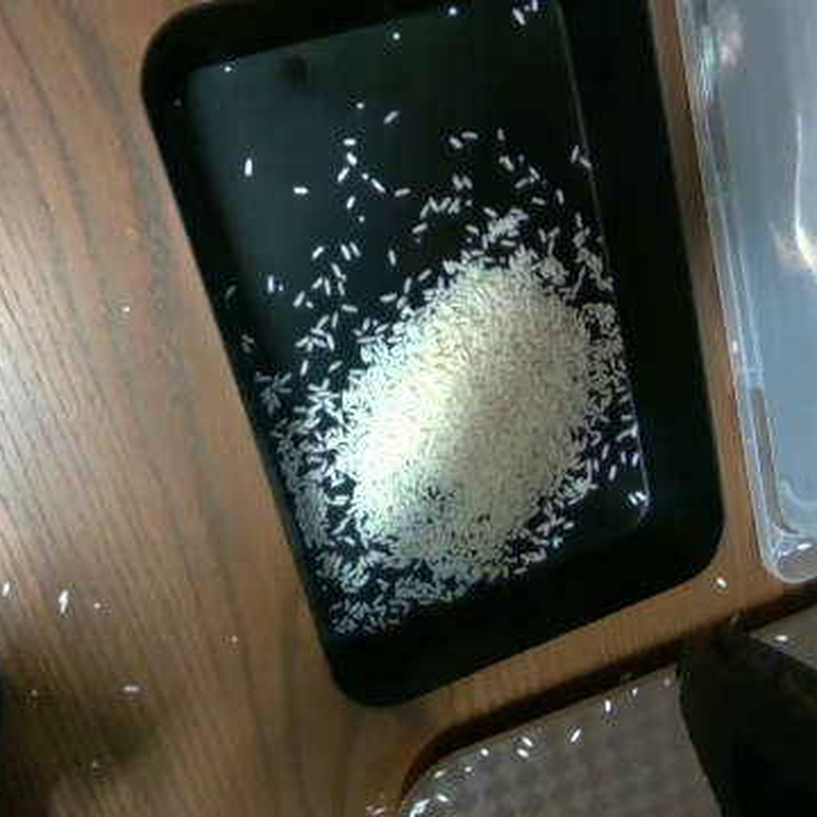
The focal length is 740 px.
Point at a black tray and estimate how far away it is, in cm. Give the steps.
Pixel: (262, 69)
Edges: (236, 375), (678, 230)
Span in pixels = sqrt((678 - 236)^2 + (375 - 230)^2) = 465 px
Actual span ≈ 18.9 cm
Depth = focal length * actual span / span in pixels = 740 * 18.9 / 465 = 30.1 cm
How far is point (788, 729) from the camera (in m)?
0.07
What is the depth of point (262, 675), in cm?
33.4
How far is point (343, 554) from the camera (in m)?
0.33
